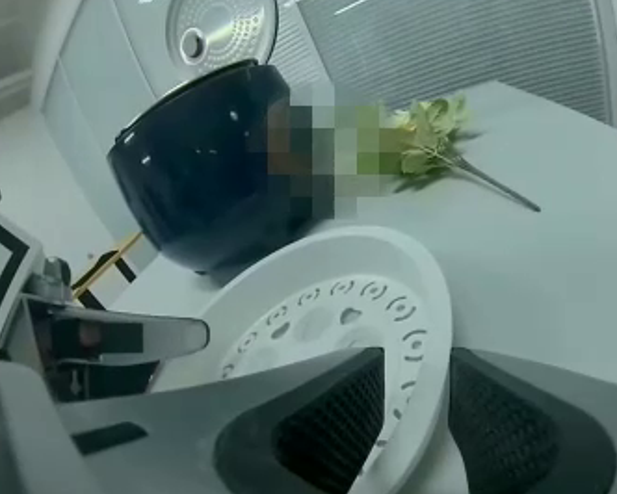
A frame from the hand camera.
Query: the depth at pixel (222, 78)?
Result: Depth: 28.6 centimeters.
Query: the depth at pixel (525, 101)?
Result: Depth: 35.5 centimeters.
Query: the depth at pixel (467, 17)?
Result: Depth: 66.2 centimeters.
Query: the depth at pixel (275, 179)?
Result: Depth: 32.6 centimeters.
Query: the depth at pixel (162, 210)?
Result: Depth: 32.1 centimeters.
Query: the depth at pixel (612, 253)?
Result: Depth: 10.4 centimeters.
